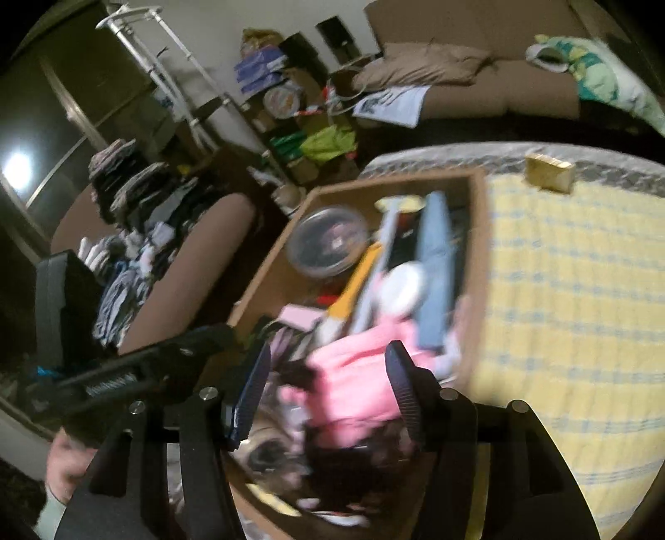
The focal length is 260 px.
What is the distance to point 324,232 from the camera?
0.270 metres

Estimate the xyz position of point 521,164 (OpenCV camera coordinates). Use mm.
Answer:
(316, -180, 295)

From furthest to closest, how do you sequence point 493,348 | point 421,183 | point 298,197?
point 298,197
point 421,183
point 493,348

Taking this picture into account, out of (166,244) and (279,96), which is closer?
(166,244)

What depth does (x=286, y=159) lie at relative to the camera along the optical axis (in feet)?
4.826

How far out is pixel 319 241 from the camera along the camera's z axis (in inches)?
10.51

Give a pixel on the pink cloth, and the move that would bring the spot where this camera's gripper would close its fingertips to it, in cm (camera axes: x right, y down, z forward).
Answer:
(358, 374), offset (1.7, 2.1, 1.2)

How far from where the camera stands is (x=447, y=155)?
1.312 feet

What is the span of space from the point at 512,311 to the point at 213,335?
0.260m

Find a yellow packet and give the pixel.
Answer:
(549, 171)

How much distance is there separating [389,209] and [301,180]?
53.39 inches

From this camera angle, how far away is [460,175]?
0.220 m

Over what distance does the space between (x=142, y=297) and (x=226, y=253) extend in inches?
12.27

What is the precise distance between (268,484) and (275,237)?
2.768 ft

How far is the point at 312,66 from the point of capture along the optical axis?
4.128 ft

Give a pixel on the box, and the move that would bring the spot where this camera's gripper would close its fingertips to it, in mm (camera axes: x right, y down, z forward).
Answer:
[480,249], offset (111, -55, 33)

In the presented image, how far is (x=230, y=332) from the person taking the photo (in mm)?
165

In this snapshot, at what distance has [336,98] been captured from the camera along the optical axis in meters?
0.918

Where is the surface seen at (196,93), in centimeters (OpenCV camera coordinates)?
(-79.4, -111.8, 112.0)

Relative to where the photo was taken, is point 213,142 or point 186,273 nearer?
point 186,273
